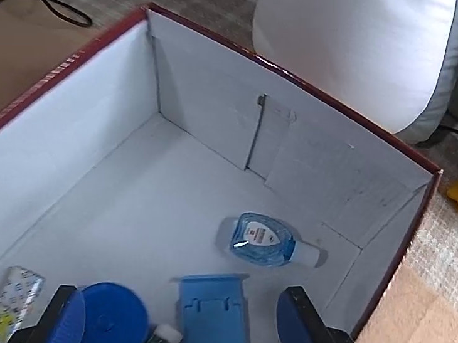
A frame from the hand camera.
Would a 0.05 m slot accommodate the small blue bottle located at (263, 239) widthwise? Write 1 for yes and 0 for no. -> 1
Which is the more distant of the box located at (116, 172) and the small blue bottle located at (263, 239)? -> The box.
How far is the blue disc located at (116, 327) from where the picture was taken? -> 8.2 in.
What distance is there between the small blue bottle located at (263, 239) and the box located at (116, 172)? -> 4.5 in.
